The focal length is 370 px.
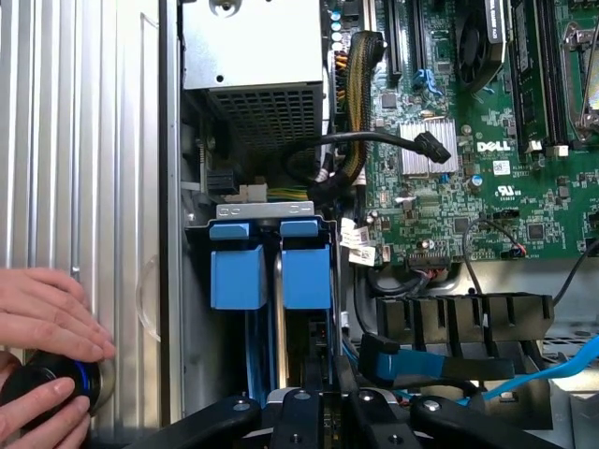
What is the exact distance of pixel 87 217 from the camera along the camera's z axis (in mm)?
338

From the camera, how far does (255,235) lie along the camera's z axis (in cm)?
16.9

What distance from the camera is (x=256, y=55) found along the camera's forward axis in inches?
6.38

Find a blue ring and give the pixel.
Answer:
(83, 376)

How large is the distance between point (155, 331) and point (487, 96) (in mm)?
347

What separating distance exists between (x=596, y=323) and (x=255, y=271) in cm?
29.8

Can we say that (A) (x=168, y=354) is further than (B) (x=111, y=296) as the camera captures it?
No

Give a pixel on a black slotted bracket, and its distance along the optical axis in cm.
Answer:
[458,318], 21.7 cm

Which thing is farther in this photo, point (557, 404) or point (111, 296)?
point (111, 296)

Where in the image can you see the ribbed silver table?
[93,139]

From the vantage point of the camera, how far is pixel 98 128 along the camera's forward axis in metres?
0.345

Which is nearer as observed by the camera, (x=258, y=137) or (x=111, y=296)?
(x=258, y=137)

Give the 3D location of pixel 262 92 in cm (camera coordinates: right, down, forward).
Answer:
(-1.6, -6.2, 16.7)

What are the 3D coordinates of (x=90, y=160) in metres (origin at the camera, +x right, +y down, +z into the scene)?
(-0.196, -0.064, 0.343)

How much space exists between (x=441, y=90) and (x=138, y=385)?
363mm

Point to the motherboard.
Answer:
[488,123]

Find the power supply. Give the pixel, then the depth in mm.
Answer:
[252,55], 162 mm

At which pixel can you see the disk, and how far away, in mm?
(307,267), 162 mm

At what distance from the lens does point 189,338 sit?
6.56 inches

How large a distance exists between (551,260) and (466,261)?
0.316 ft

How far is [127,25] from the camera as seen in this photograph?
350mm

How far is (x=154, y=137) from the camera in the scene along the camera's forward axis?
1.121 ft

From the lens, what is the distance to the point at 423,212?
0.974 feet
